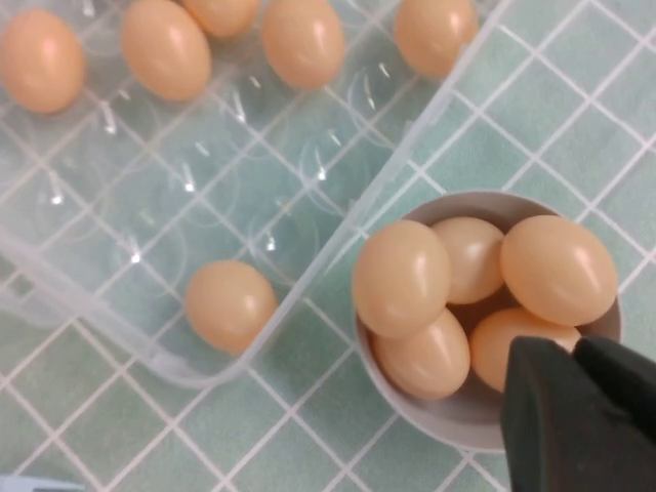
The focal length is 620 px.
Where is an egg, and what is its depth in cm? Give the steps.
Location: (231, 304)
Edges: (201, 338), (253, 268)
Size in pixels = √((253 − 201)² + (338 − 268)²) = 87 px
Physical size ≈ 4.1 cm
Depth = focal length × physical size / size in pixels = 620 × 4.1 / 87 = 29.2 cm
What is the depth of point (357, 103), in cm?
34.1
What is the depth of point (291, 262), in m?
0.324
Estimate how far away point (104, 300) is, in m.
0.322
